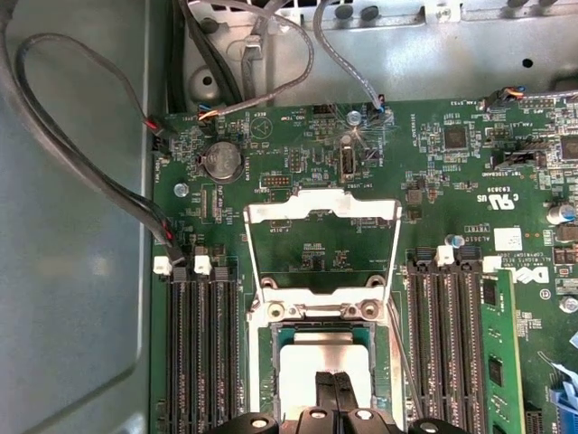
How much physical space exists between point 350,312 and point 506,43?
175 mm

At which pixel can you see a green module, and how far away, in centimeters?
(499, 353), 15.5 centimeters

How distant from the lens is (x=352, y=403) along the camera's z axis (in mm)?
119

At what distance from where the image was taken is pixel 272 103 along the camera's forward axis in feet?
0.69

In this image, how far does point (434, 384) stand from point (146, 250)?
160 millimetres

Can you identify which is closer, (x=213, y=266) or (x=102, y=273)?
(x=102, y=273)

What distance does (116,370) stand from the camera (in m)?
0.16

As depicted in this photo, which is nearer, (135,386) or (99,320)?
(99,320)

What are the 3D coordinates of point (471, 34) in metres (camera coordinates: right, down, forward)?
(0.105, -0.107, 0.205)

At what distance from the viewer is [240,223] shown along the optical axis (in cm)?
19.0

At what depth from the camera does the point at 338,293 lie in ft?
0.56

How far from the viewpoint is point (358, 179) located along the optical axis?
18.7cm

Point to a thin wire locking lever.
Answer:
[403,357]

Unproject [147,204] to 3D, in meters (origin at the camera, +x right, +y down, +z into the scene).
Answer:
(-0.059, -0.007, 0.149)

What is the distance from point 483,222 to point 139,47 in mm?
201

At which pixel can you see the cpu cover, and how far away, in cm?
[325,205], 13.7 cm

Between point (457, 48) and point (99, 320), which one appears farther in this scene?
point (457, 48)

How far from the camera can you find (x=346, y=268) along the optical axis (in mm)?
183

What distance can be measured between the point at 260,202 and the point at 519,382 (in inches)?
5.50

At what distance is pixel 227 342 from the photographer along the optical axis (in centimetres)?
18.2
